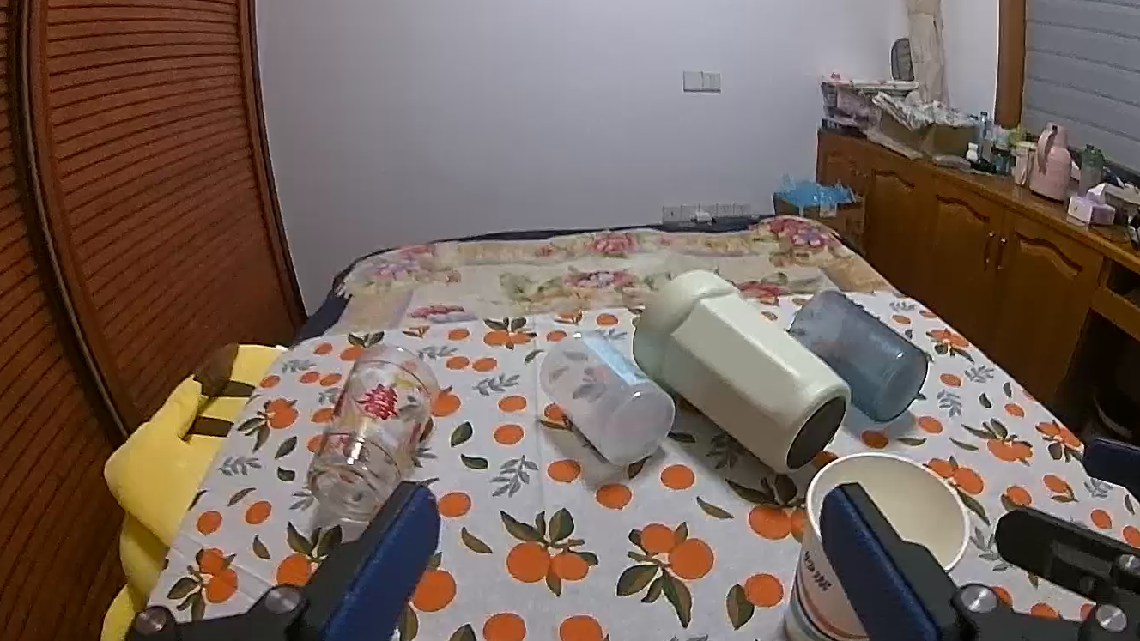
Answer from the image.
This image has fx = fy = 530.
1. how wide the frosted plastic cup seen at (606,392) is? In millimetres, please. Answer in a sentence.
For the frosted plastic cup seen at (606,392), the width is 57 millimetres.
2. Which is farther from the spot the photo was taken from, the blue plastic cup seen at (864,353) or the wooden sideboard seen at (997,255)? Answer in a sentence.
Between the wooden sideboard seen at (997,255) and the blue plastic cup seen at (864,353), the one that lies farther from the camera is the wooden sideboard.
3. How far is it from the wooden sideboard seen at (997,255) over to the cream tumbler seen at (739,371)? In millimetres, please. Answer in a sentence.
The real-world distance between the wooden sideboard seen at (997,255) and the cream tumbler seen at (739,371) is approximately 1514 millimetres.
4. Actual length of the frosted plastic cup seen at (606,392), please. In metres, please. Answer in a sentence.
From one end to the other, the frosted plastic cup seen at (606,392) is roughly 0.096 metres.
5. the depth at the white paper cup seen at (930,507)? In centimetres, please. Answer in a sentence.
From where the picture was taken, the white paper cup seen at (930,507) is about 19.3 centimetres away.
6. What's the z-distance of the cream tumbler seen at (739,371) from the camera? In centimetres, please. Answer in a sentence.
From where the picture was taken, the cream tumbler seen at (739,371) is about 30.9 centimetres away.
